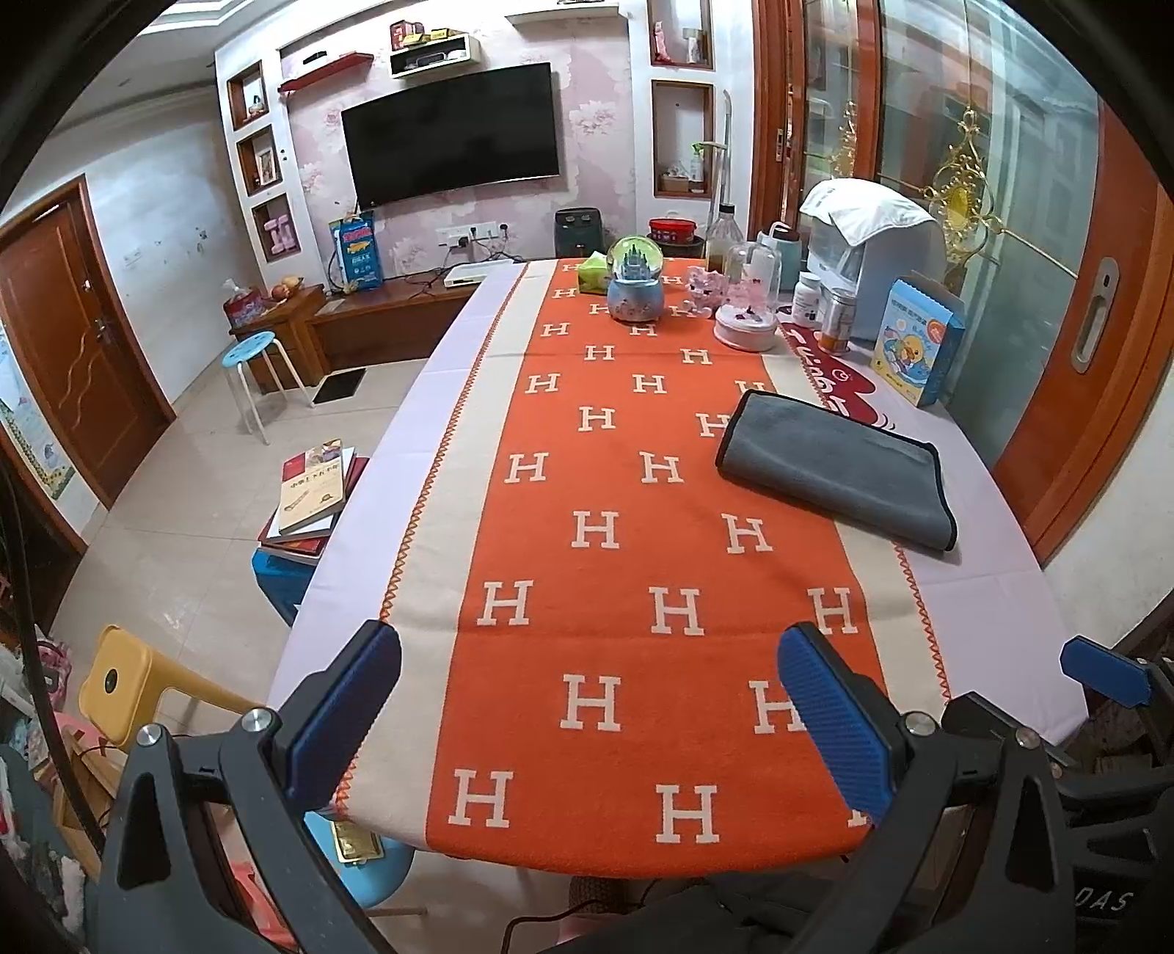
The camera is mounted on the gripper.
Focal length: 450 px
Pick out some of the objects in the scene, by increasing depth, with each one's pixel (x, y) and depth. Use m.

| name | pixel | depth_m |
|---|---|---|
| folded gray cloth | [887, 482] | 0.451 |
| blue yellow cardboard box | [922, 326] | 0.514 |
| white towel | [860, 210] | 0.549 |
| snow globe | [635, 293] | 0.723 |
| book | [309, 552] | 0.726 |
| book | [321, 528] | 0.736 |
| glass bottle | [725, 233] | 0.737 |
| blue plastic stool | [285, 583] | 0.772 |
| book | [312, 487] | 0.786 |
| blue plastic stool | [237, 357] | 1.618 |
| black speaker | [578, 232] | 1.892 |

